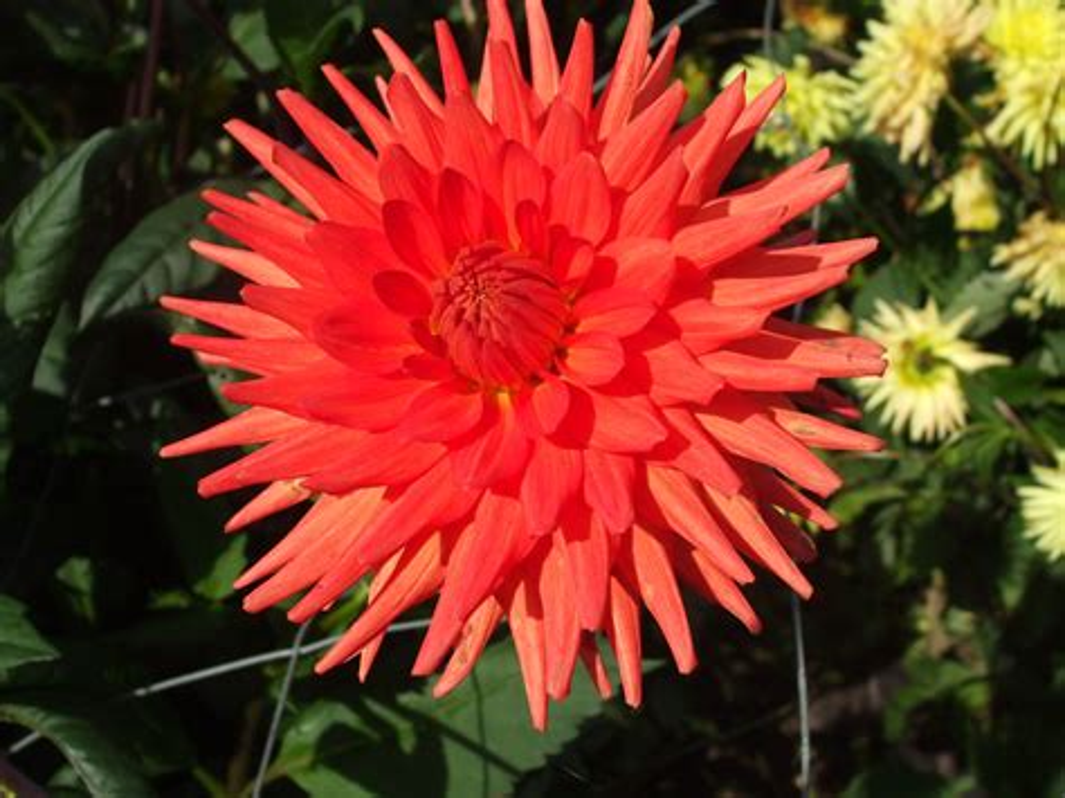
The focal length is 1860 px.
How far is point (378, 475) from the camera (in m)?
0.373
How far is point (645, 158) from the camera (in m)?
0.382
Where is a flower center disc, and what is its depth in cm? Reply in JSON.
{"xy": [499, 315], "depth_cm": 38.2}
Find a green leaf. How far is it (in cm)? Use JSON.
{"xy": [153, 259], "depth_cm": 48.5}
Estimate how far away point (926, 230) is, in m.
0.589
